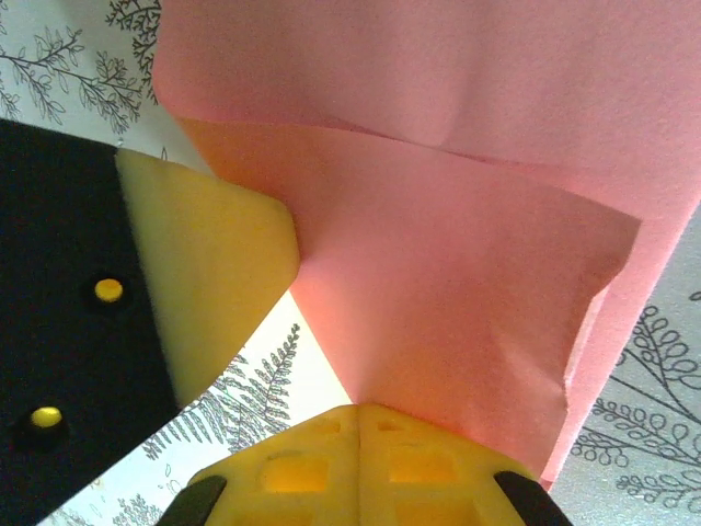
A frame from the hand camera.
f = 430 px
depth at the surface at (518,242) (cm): 6.8
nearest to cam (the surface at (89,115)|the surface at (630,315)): surface at (630,315)
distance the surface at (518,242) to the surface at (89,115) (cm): 11.0
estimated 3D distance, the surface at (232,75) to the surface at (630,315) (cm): 8.3
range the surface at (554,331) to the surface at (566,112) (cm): 3.4
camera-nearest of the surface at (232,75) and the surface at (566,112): surface at (566,112)
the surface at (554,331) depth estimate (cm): 7.0
